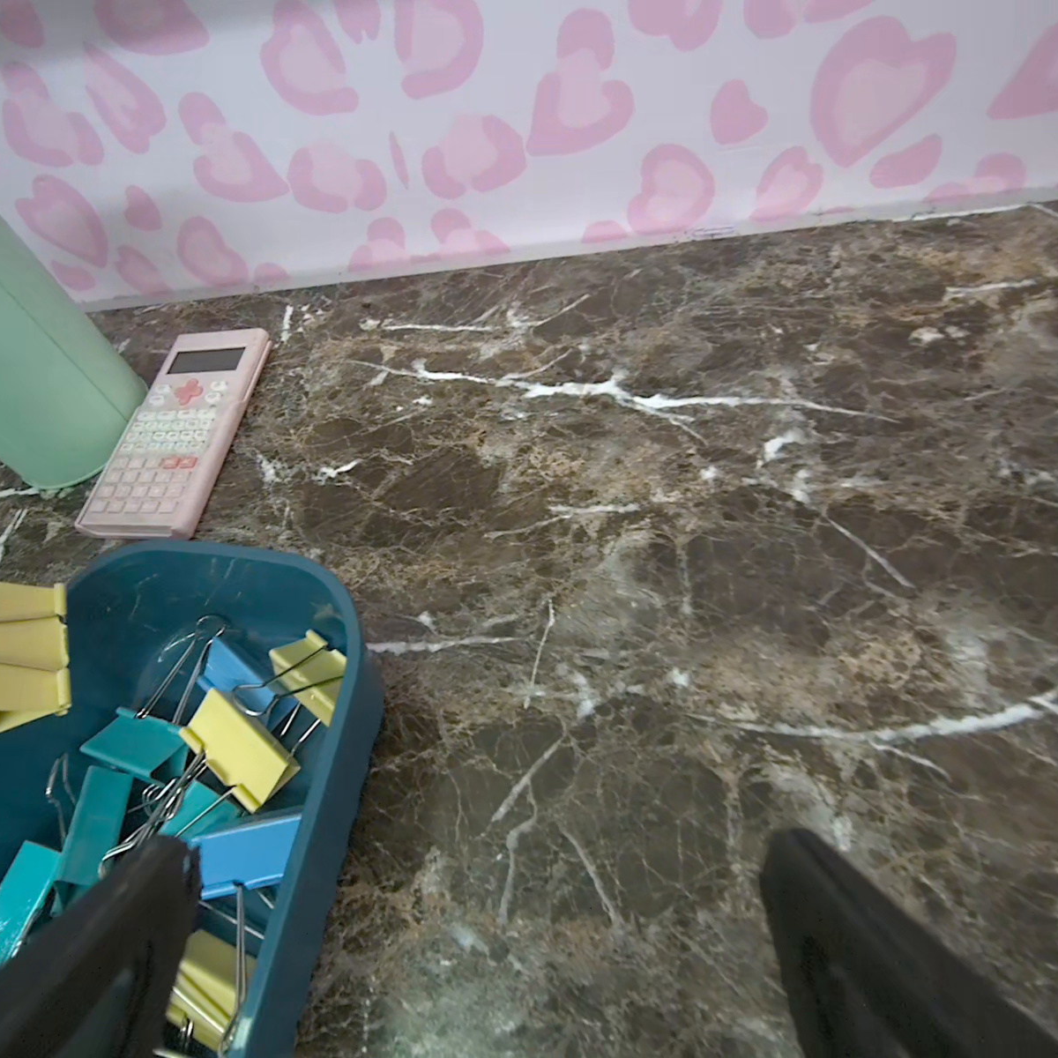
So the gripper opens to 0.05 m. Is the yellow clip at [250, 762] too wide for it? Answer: Nope.
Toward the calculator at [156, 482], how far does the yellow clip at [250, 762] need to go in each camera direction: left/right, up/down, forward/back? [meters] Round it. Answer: 0.10 to the left, 0.12 up, 0.11 forward
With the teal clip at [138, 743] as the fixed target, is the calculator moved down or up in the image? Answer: down
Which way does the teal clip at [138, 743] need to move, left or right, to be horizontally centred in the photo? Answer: right
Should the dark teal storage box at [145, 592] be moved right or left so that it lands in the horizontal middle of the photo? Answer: right
